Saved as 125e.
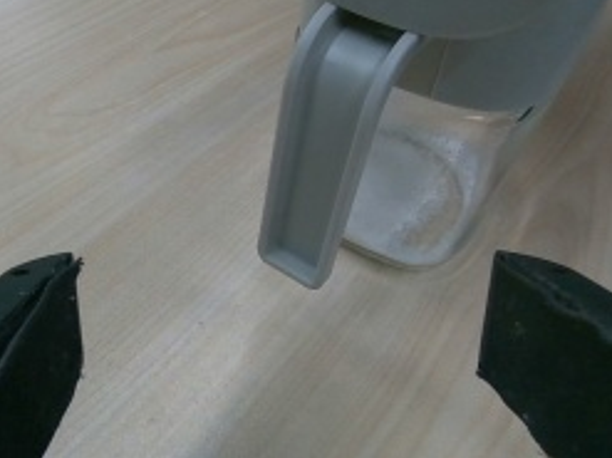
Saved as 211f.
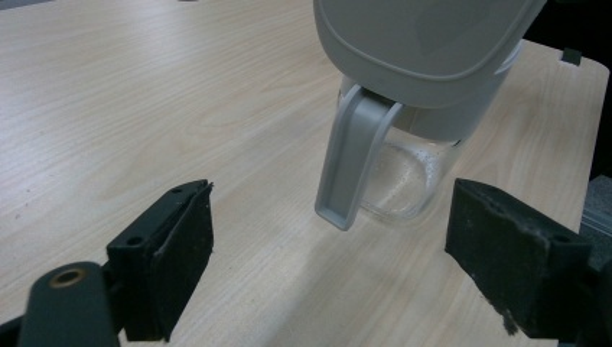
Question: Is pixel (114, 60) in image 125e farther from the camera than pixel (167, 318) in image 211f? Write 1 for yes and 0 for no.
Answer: 1

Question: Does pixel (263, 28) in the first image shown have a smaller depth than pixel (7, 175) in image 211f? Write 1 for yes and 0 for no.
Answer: 0

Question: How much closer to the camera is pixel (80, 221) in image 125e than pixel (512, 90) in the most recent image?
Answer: 14.6 cm

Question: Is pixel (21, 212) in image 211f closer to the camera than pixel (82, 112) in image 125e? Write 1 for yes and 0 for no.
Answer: 1

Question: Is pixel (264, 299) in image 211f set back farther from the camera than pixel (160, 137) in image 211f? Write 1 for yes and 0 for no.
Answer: 0

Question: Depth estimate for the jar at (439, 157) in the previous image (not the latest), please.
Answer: 23.9 cm

